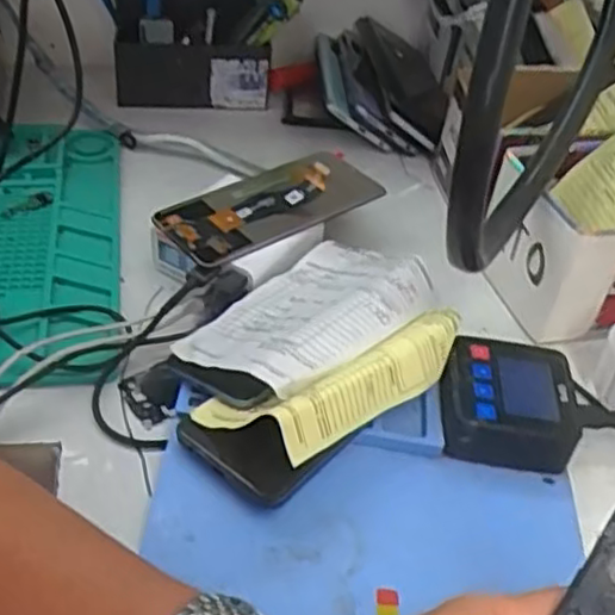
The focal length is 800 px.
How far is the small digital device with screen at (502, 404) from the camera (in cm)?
45.3
